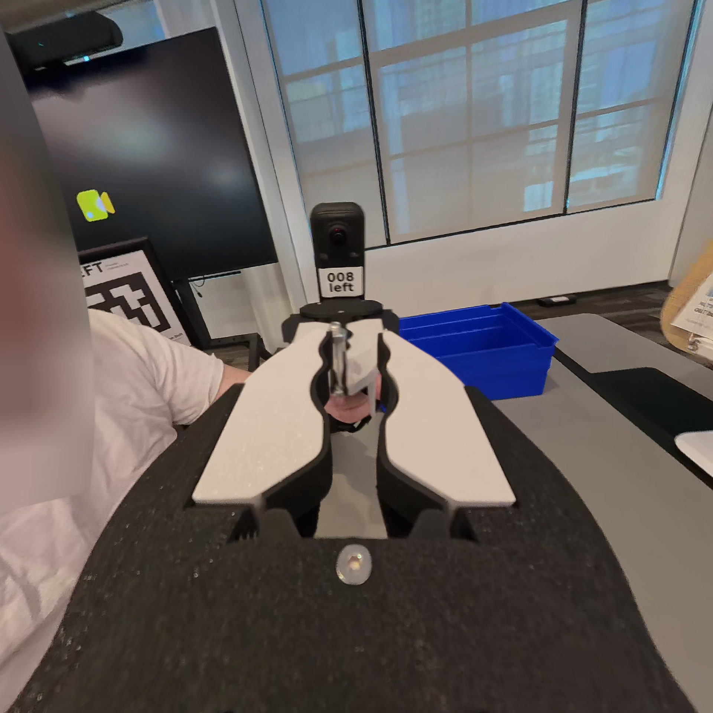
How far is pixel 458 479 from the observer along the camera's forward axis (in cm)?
6.6

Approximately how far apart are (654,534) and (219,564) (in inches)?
15.80

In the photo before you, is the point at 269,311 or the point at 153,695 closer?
the point at 153,695

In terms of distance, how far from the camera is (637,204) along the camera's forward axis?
8.208 feet

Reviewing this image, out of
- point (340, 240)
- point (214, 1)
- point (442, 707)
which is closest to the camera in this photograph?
point (442, 707)

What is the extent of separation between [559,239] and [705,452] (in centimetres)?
293.5

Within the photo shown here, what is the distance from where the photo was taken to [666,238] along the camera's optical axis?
258.9cm

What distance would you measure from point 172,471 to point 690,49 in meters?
3.82

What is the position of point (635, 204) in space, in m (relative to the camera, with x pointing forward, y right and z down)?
(2.504, 2.333, -1.270)

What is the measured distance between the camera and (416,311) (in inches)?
118.05

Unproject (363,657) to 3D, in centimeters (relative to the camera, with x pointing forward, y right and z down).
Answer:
(4.0, 0.1, 4.0)

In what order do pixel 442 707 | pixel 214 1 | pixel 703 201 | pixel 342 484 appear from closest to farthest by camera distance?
1. pixel 442 707
2. pixel 342 484
3. pixel 214 1
4. pixel 703 201

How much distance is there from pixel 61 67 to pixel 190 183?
0.63 metres

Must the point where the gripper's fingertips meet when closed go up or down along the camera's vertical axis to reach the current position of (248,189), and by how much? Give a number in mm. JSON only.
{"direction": "up", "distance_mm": 815}

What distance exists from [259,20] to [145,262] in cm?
264.4

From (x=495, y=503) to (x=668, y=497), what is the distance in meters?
0.40

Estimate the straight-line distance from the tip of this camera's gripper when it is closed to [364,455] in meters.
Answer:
0.34

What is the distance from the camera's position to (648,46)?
2.15m

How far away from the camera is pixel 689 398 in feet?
1.39

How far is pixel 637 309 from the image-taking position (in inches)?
93.91

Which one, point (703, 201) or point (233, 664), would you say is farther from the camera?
point (703, 201)

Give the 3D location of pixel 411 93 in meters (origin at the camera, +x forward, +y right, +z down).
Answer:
(2.345, 0.429, -2.060)

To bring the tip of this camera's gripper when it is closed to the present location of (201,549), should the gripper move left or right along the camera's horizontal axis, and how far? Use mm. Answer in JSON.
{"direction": "left", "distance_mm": 27}

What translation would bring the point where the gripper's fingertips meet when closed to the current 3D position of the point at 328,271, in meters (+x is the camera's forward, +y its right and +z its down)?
(0.124, -0.025, -0.066)

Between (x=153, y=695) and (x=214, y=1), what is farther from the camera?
(x=214, y=1)

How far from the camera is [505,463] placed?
7.0cm

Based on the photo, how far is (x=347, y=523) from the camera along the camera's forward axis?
34.8 centimetres
